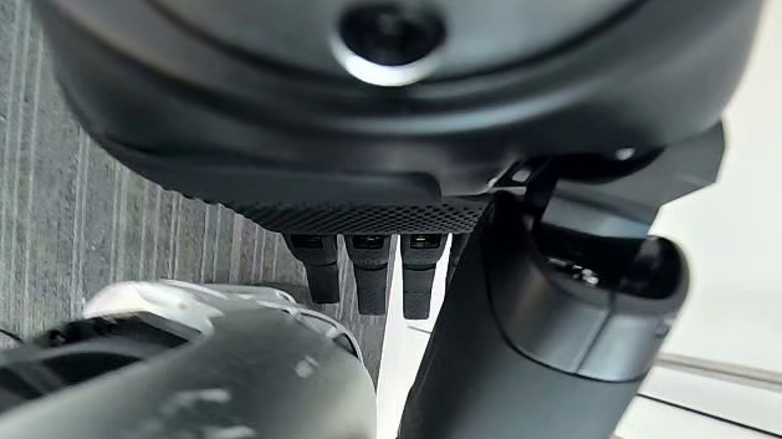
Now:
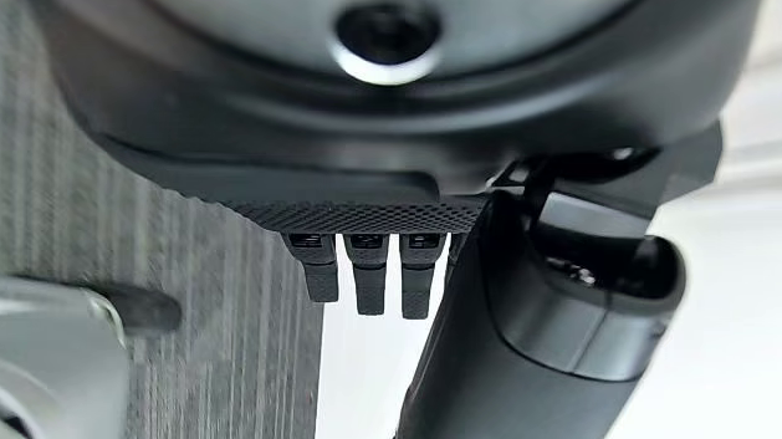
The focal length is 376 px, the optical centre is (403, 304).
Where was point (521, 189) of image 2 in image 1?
on the gripper
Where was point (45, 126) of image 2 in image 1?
[159, 246]
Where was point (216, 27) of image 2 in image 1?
on the gripper
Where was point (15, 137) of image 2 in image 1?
[136, 256]
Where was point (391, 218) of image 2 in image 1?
on the gripper
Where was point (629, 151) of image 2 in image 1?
on the gripper
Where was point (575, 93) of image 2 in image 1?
on the gripper
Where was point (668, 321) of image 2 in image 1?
on the gripper
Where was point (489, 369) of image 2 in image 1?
on the gripper
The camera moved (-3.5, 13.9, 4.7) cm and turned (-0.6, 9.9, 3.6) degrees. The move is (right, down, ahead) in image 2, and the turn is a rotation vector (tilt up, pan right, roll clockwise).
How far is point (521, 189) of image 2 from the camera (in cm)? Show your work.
Same point in image 1: it moves with the camera, so can't triangulate
Depth ~ 6.1 cm
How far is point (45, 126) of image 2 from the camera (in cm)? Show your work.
Same point in image 1: (159, 246)
Lens distortion: small
Corrected for the turn = (159, 246) rotated by (0.6, -9.9, -3.6) degrees = (49, 253)
Parallax in y = 253 - 126 = 127 px
Pixels from centre = 253 - 304 = -51 px
Depth = (focal length * move down - pixels from centre * move ahead) / parallax = (376 * 13.9 - (-51) * 4.7) / 127 = (5226.4 - (-239.7)) / 127 = 5466.1 / 127 = 43.0 cm
